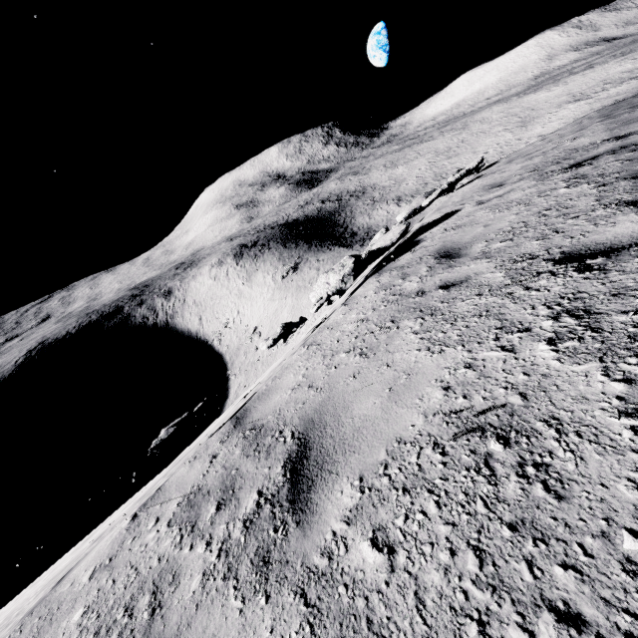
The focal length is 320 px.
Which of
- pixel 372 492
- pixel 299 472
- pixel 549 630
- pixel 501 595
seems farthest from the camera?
pixel 299 472

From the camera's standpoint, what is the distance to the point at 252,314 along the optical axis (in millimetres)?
60875

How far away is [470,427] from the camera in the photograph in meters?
1.93

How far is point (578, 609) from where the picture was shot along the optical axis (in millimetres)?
1055

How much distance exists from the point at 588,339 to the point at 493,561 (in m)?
1.52

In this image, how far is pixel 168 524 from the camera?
2.66 m

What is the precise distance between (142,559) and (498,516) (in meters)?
2.57

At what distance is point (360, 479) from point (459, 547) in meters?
0.72

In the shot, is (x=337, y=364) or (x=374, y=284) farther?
(x=374, y=284)

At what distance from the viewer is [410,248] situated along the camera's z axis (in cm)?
694

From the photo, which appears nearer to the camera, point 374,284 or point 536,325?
point 536,325

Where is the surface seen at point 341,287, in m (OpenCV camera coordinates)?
(0.47, -0.65, 6.62)

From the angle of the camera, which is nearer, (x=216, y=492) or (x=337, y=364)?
(x=216, y=492)

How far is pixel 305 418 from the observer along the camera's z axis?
9.98 ft

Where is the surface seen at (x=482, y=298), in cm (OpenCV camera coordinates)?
(167, -21, 325)

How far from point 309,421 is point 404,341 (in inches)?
50.0

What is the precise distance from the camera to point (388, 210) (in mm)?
69875

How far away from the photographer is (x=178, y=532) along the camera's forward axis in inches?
99.0

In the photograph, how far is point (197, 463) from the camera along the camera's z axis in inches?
132

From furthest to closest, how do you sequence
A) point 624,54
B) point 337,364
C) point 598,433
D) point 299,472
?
point 624,54
point 337,364
point 299,472
point 598,433

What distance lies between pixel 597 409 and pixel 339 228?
242ft

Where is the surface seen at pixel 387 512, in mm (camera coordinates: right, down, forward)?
(370, 1051, 1729)

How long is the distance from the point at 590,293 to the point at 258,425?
10.4 feet
